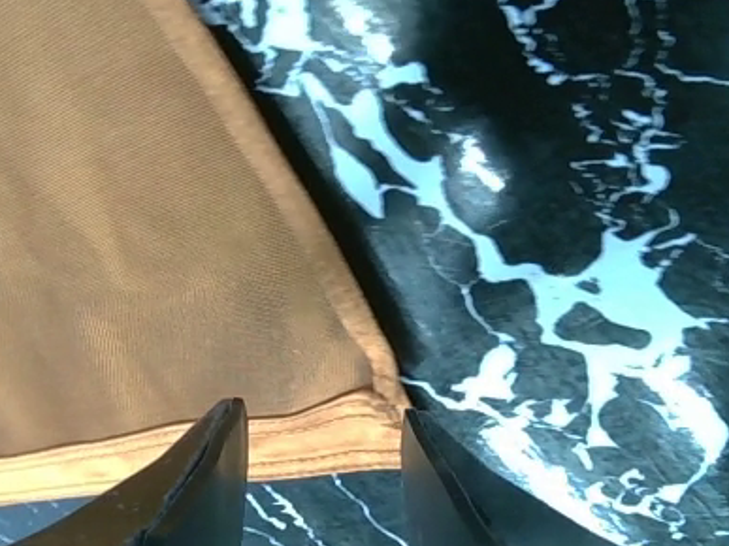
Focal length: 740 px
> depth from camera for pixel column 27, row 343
205 millimeters.
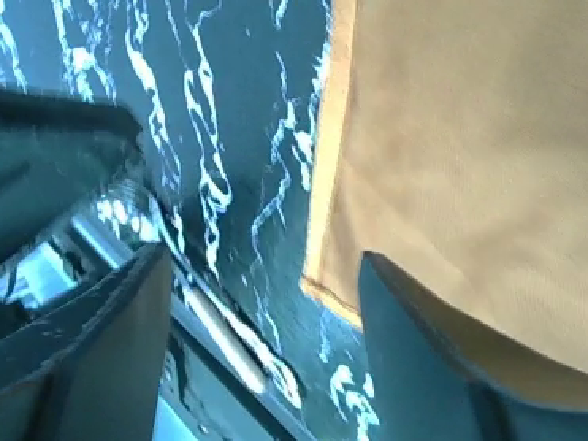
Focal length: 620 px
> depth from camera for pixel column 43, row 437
68 millimeters.
